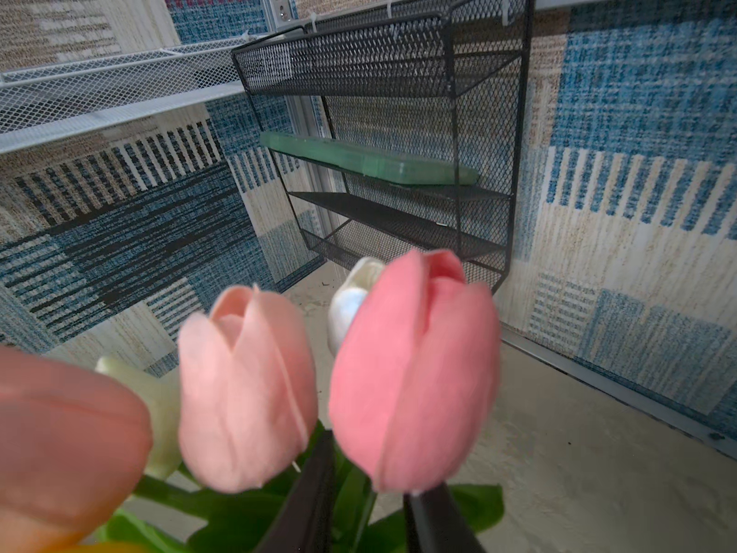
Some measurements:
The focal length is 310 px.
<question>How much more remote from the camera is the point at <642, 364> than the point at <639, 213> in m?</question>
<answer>0.065</answer>
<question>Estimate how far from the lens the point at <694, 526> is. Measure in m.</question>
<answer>0.279</answer>
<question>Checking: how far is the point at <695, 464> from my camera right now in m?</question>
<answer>0.312</answer>
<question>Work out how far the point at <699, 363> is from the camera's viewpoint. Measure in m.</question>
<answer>0.331</answer>
